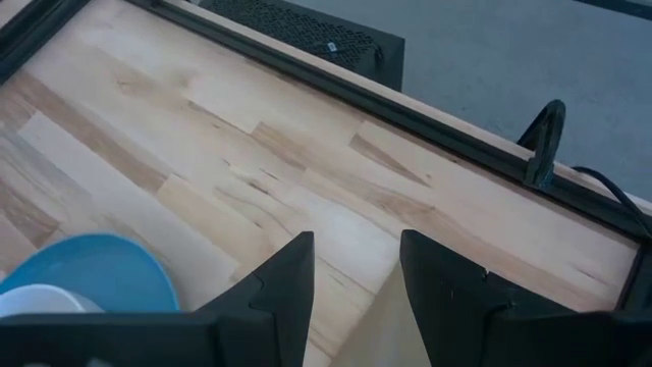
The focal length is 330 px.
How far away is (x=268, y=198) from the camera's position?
0.38 meters

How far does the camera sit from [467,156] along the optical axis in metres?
0.36

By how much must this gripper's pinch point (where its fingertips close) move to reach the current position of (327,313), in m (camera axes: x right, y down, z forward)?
(-0.011, 0.108, 0.219)

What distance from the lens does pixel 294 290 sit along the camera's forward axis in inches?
2.79

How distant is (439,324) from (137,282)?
0.37m

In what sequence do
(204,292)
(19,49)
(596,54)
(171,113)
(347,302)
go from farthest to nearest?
(596,54) > (19,49) > (171,113) > (204,292) > (347,302)

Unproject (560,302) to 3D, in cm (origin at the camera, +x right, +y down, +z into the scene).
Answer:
(21.3, 10.6, 30.0)

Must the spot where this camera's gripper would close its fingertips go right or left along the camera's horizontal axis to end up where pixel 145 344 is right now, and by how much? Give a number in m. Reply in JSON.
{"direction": "left", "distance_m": 0.030}

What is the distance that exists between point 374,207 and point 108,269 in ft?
1.00

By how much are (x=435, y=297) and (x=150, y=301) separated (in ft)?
1.16

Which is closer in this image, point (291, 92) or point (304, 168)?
point (304, 168)

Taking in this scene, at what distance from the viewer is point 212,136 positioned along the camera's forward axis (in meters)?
0.43

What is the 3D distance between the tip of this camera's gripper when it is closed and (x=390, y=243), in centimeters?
24.4

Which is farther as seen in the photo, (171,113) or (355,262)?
(171,113)

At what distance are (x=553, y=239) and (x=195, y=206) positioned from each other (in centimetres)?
38.7

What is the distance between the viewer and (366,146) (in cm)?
38.8

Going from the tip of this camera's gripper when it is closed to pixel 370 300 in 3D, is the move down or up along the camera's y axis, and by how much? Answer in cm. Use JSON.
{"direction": "down", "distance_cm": 9.4}

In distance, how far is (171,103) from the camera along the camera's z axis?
0.46 m

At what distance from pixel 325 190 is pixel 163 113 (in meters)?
0.26

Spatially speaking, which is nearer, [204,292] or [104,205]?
[204,292]

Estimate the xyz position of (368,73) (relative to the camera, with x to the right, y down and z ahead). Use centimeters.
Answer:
(9.4, -25.8, 76.0)

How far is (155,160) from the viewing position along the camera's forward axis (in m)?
0.43

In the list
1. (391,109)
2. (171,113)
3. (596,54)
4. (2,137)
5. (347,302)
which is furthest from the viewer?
(596,54)

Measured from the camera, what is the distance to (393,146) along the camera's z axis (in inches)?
15.07

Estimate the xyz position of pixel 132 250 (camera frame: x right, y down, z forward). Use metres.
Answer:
(-0.211, 0.070, 0.357)

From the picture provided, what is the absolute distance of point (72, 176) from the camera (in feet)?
1.44

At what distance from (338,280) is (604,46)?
161.6 centimetres
